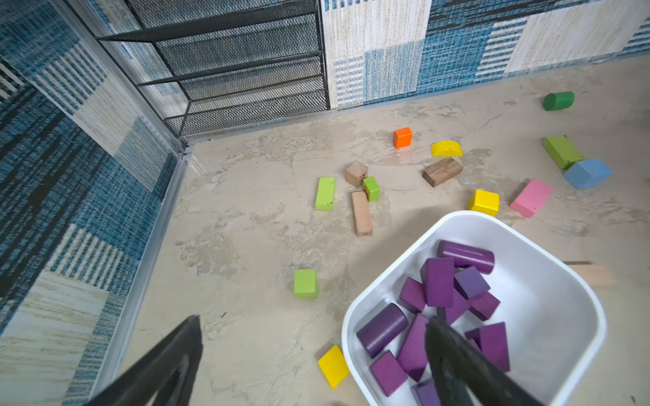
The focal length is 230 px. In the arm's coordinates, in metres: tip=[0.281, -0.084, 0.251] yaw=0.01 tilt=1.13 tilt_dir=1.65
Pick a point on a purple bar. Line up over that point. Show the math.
Purple bar: at (389, 323)
Where the gripper would land: (340, 362)
Offset right in the picture ≈ 0.060 m
Offset up in the picture ≈ 0.033 m
Picture right, in the arm's axes = (cos(yaw), sin(yaw)) = (cos(0.01), sin(0.01)) = (1.000, 0.010)
Picture up, in the arm's axes = (-sin(yaw), cos(yaw)) = (-0.010, 1.000)
Move = offset right · picture right + offset up · picture up = 0.060 · (1.000, 0.010) + 0.033 · (-0.010, 1.000) = (0.060, 0.034) m
New position = tip + move = (0.281, -0.084) + (0.060, 0.034) = (0.341, -0.050) m
Length of the move = √(0.060² + 0.034²) = 0.069 m
Lined up before the move (within 0.02 m)? 0.069 ≥ 0.02, so no
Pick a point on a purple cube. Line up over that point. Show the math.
Purple cube: at (436, 272)
Where the gripper would land: (340, 362)
Offset right in the picture ≈ 0.122 m
Offset up in the picture ≈ 0.079 m
Picture right, in the arm's axes = (cos(yaw), sin(yaw)) = (cos(0.01), sin(0.01)) = (1.000, 0.010)
Picture up, in the arm's axes = (-sin(yaw), cos(yaw)) = (-0.010, 1.000)
Move = offset right · picture right + offset up · picture up = 0.122 · (1.000, 0.010) + 0.079 · (-0.010, 1.000) = (0.121, 0.080) m
New position = tip + move = (0.281, -0.084) + (0.121, 0.080) = (0.402, -0.004) m
Length of the move = √(0.121² + 0.080²) = 0.145 m
Lined up before the move (within 0.02 m)? 0.145 ≥ 0.02, so no
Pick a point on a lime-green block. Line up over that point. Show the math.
Lime-green block: at (305, 284)
Where the gripper would land: (340, 362)
Offset right in the picture ≈ -0.040 m
Offset up in the picture ≈ 0.082 m
Picture right, in the arm's axes = (cos(yaw), sin(yaw)) = (cos(0.01), sin(0.01)) = (1.000, 0.010)
Picture up, in the arm's axes = (-sin(yaw), cos(yaw)) = (-0.010, 1.000)
Move = offset right · picture right + offset up · picture up = -0.040 · (1.000, 0.010) + 0.082 · (-0.010, 1.000) = (-0.041, 0.082) m
New position = tip + move = (0.281, -0.084) + (-0.041, 0.082) = (0.240, -0.002) m
Length of the move = √((-0.041)² + 0.082²) = 0.092 m
Lined up before the move (within 0.02 m)? 0.092 ≥ 0.02, so no
